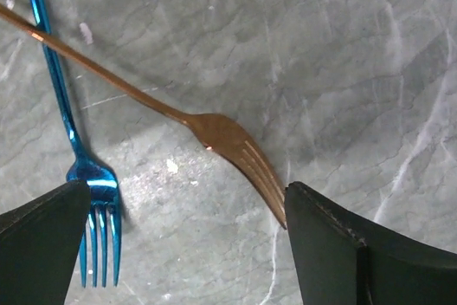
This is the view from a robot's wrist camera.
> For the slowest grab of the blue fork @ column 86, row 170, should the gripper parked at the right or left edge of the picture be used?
Right
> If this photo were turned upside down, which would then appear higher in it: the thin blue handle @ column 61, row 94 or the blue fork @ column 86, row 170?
The blue fork
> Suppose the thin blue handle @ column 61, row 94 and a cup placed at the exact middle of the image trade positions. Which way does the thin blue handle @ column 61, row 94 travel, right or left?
Right
